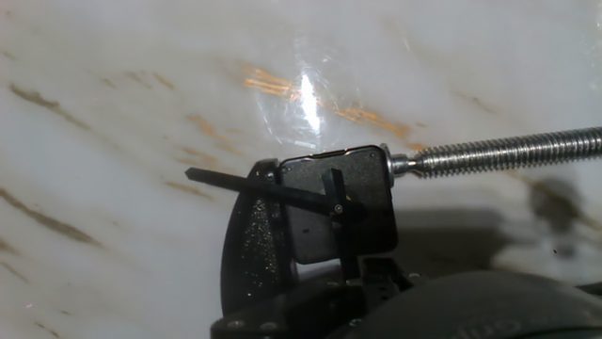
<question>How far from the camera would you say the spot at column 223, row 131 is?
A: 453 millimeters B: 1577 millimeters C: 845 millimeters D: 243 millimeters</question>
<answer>D</answer>
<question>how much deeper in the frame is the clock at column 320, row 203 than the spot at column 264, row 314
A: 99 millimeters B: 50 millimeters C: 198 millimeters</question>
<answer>A</answer>
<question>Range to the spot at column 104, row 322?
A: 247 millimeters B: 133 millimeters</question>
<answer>A</answer>
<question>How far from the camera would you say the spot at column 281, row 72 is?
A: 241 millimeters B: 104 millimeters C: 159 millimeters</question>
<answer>A</answer>
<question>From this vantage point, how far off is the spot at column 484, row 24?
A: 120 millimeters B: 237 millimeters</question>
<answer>B</answer>
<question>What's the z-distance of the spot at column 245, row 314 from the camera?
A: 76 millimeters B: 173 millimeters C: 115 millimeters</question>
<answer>C</answer>
